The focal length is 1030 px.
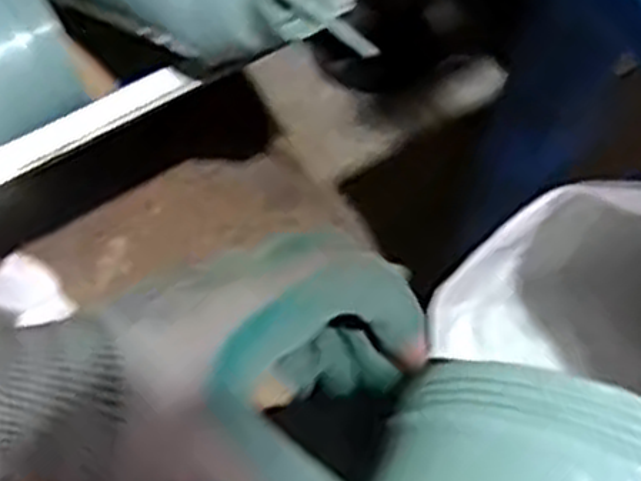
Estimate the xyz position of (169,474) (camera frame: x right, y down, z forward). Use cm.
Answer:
(-4.7, 7.1, 31.9)

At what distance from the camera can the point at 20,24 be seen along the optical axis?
2.747 feet

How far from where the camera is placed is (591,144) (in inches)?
27.52

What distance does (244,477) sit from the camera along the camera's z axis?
0.33 metres

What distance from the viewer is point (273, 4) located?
2.418ft

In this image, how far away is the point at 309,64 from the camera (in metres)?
1.29

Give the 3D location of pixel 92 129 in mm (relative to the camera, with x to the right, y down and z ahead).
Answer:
(-184, -90, 810)

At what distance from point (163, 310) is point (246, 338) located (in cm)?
2.9

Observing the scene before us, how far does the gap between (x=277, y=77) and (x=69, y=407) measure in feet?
3.25

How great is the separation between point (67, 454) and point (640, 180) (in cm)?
51.6

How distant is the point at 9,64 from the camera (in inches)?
32.86

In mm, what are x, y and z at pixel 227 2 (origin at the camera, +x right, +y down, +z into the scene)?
(-67, -173, 729)

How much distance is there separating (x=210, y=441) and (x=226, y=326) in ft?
0.12

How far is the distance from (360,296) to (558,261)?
57.0cm

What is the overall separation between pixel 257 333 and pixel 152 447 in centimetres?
5.0

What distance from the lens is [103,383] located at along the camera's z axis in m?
0.32

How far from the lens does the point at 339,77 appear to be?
1301mm

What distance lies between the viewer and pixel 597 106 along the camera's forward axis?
2.212ft
